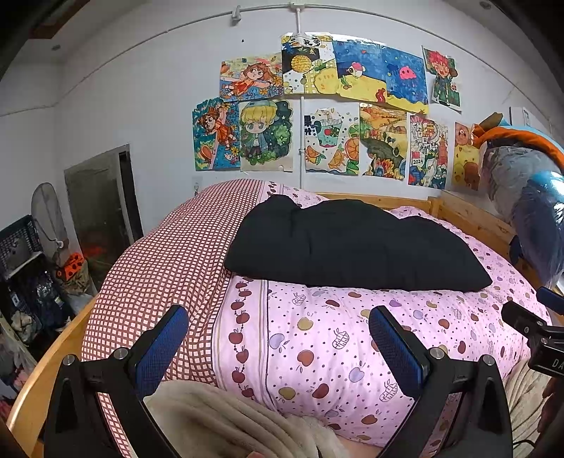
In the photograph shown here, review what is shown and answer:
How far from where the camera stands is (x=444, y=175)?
0.89 m

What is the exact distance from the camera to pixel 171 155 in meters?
0.99

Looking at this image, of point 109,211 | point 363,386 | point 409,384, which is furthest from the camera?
point 109,211

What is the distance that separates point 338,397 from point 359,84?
1.12 meters

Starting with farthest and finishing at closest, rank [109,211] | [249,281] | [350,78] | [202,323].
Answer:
1. [109,211]
2. [350,78]
3. [249,281]
4. [202,323]

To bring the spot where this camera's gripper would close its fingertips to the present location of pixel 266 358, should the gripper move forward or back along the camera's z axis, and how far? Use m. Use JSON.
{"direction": "forward", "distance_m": 0.086}

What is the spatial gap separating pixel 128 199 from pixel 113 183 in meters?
0.15

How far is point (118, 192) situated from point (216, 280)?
1.15 metres

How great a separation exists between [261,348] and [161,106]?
123.6cm

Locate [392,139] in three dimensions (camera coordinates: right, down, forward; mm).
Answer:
(541, -510, 861)

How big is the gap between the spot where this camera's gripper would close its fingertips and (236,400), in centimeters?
13.4

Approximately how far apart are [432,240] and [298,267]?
12.83 inches

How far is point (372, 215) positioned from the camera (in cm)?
45.0

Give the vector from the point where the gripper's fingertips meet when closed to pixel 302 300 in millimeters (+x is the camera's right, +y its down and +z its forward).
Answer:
(31, 38, 154)

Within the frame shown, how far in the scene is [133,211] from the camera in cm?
110.2

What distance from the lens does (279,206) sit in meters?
0.46

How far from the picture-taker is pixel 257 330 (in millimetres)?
240

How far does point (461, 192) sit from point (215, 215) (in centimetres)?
129.0

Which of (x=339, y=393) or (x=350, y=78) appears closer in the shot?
(x=339, y=393)

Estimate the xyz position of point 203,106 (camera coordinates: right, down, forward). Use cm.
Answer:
(-37.1, -68.2, 87.1)

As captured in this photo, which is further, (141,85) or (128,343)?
(141,85)

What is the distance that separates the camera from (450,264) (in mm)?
321

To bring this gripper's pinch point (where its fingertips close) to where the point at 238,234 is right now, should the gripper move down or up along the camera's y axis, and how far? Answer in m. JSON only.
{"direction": "up", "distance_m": 0.054}

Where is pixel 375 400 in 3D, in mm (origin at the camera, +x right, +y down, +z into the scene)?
(102, 163, 173)

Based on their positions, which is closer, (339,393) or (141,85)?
(339,393)

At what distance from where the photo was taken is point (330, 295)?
0.981ft

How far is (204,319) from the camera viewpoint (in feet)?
0.85
